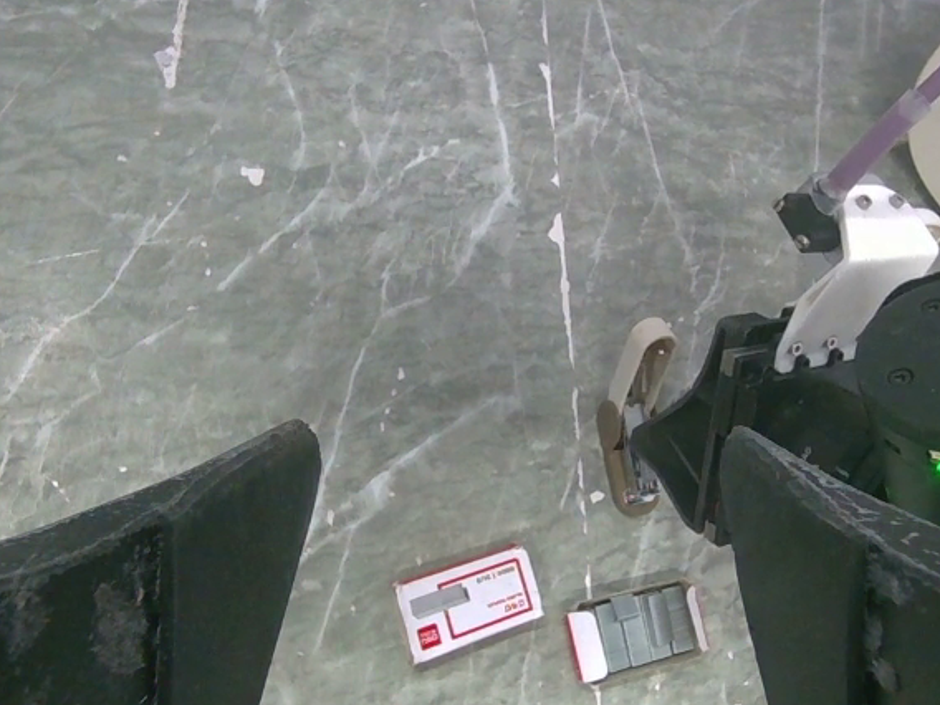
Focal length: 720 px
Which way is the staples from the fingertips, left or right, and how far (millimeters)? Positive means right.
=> 58
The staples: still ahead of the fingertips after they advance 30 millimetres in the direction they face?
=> yes
